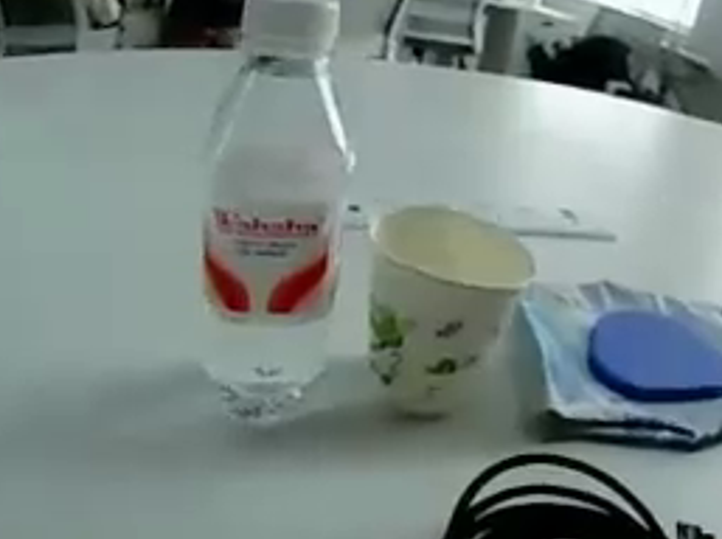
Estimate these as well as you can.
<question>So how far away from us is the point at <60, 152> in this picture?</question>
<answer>The point at <60, 152> sits about 19.3 in away.</answer>
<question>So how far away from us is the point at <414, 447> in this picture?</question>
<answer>The point at <414, 447> sits about 10.2 in away.</answer>
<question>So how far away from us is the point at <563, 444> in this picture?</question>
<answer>The point at <563, 444> sits about 10.6 in away.</answer>
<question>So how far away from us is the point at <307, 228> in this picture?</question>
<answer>The point at <307, 228> sits about 8.1 in away.</answer>
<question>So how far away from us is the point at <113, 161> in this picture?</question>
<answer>The point at <113, 161> sits about 19.1 in away.</answer>
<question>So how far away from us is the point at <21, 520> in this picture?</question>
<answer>The point at <21, 520> sits about 7.5 in away.</answer>
